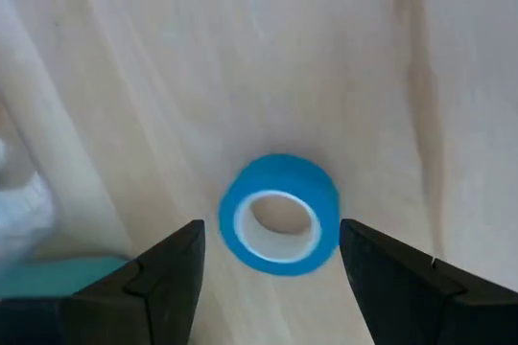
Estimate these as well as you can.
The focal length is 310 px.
> How far is the blue tape roll @ (280, 213) beyond where the jaws currently end, along the gripper axis?
2.6 inches.
> Right or left: which way to slide the gripper toward the blue tape roll @ (280, 213)?
Right.
